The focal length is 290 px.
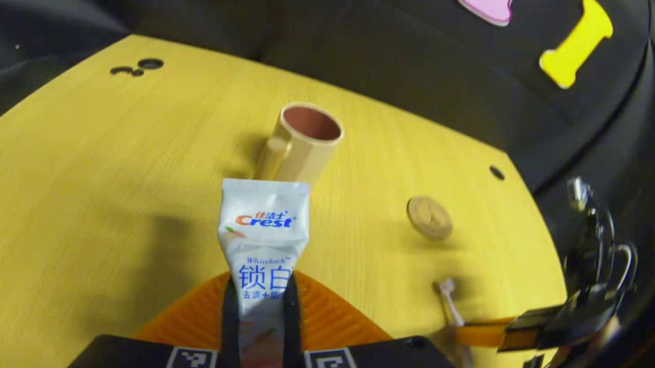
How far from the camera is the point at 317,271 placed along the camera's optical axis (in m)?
0.31

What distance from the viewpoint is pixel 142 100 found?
0.36 m

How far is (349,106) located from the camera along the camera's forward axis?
1.927ft

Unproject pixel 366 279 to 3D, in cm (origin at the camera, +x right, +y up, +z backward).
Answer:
(5.1, -12.9, -32.5)

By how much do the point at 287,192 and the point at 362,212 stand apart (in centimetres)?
25.1

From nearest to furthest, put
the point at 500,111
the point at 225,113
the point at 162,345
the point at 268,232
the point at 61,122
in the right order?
the point at 162,345, the point at 268,232, the point at 61,122, the point at 225,113, the point at 500,111

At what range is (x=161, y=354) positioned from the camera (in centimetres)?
6.3

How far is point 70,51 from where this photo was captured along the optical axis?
0.38m

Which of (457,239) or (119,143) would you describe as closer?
(119,143)

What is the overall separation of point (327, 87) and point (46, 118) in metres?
0.56

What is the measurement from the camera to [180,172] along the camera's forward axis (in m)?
0.32

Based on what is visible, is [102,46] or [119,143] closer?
[119,143]

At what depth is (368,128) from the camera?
0.56 meters

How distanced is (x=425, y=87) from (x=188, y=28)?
0.54 metres

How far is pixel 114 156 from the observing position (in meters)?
0.28

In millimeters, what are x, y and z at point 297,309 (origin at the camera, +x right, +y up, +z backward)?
(-10, -62, -114)

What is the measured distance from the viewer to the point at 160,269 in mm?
231

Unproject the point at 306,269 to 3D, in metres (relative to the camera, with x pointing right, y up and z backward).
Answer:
(-0.019, -0.108, -0.304)

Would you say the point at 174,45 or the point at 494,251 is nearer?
the point at 494,251

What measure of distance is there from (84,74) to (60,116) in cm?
14.6

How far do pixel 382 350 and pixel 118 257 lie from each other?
257 millimetres

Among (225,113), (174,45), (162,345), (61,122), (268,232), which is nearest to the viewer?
(162,345)

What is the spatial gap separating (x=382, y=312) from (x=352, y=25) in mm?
525
